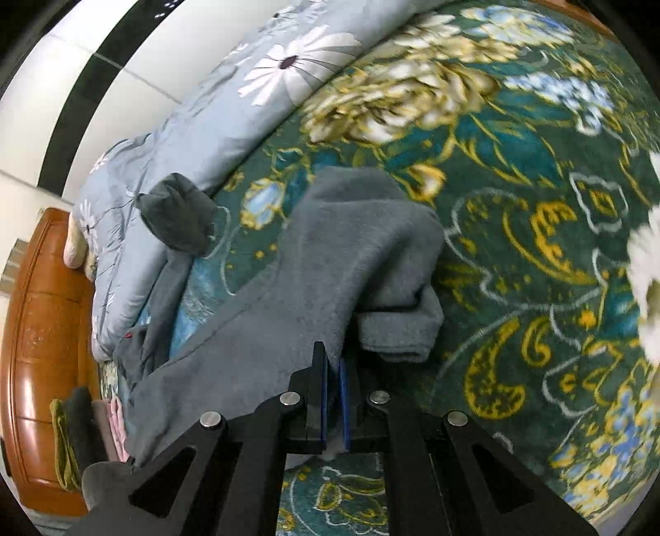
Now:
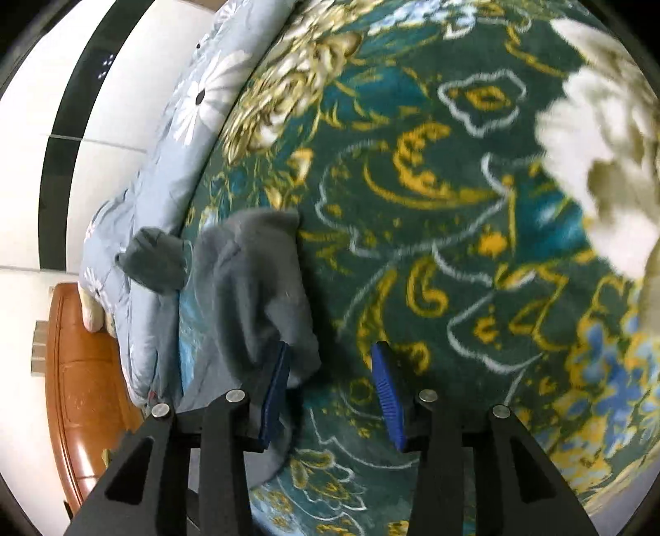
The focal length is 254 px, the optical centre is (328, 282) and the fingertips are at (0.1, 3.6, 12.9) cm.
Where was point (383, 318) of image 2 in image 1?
[496, 360]
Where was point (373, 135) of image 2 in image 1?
[514, 189]
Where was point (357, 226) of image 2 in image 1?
[491, 269]
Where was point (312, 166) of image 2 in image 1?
[442, 188]
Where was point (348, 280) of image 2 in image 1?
[470, 317]
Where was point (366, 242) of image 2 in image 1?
[497, 287]
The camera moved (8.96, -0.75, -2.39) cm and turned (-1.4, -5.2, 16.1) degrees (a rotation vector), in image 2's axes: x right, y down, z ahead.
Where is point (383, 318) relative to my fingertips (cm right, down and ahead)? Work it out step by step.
Same point in image 1: (496, 360)
Lens distortion: too large to triangulate
Depth ≈ 13.7 cm
Right of the camera = (x - centre x) × depth / focal length = (383 - 328) × 13.7 / 254 = 3.0 cm
Down from the camera = (y - centre y) × depth / focal length = (318 - 282) × 13.7 / 254 = 1.9 cm
Offset = (right, down, depth) - fingertips = (3.0, 1.9, 13.7) - (0.1, 3.6, 12.9) = (2.9, -1.7, 0.8) cm
Between the fingers? maybe
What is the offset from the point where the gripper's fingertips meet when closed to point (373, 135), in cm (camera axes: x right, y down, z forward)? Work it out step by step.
Same point in image 1: (514, 189)
Lens distortion: too large to triangulate
Depth ≈ 14.5 cm
Right of the camera ≈ 3.0 cm
Down from the camera ≈ -9.7 cm
Offset = (right, down, depth) - fingertips = (3.0, -9.7, 14.5) - (0.1, 3.6, 12.9) = (2.9, -13.3, 1.6) cm
Between the fingers? no
